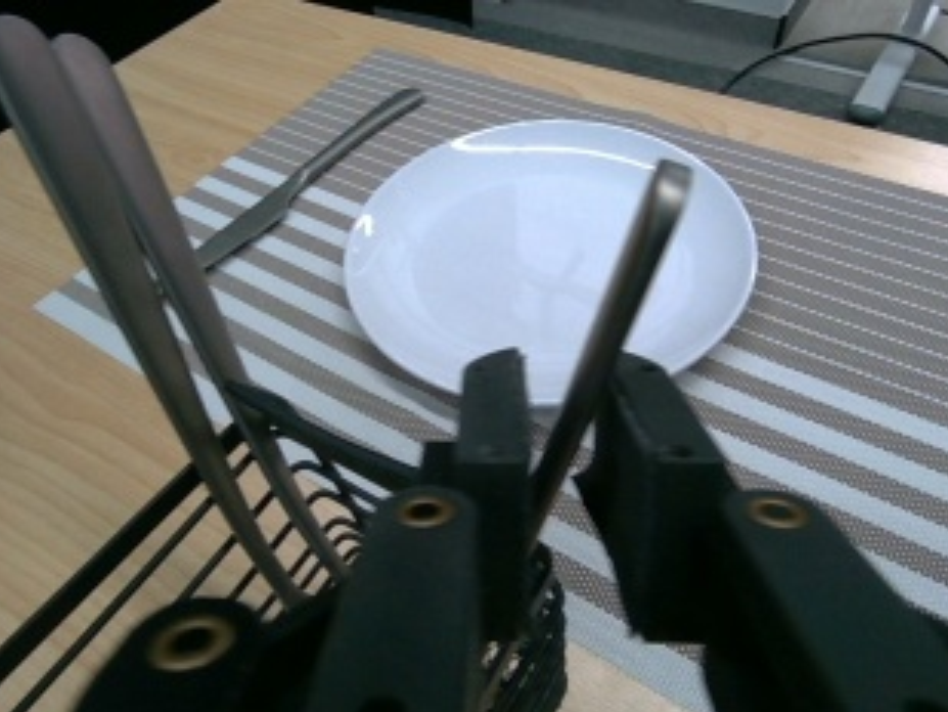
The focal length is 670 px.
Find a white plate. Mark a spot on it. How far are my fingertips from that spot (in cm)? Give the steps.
Where the fingertips would meet: at (554, 406), depth ≈ 11.2 cm
White plate: at (486, 237), depth ≈ 35.6 cm
Forward = object depth - fingertip depth = 35.6 - 11.2 = 24.4 cm
Right of the fingertips ≈ -1.7 cm
Down from the fingertips ≈ -7.5 cm
Distance = √(forward² + right² + down²) = √(24.4² + (-1.7)² + (-7.5)²) = 25.6 cm
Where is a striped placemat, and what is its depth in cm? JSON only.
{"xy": [857, 388], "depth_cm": 28.4}
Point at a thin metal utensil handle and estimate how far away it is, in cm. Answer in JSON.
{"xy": [265, 213], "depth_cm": 38.6}
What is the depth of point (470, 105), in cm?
44.4
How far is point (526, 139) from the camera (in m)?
0.39
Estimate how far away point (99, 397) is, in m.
0.32
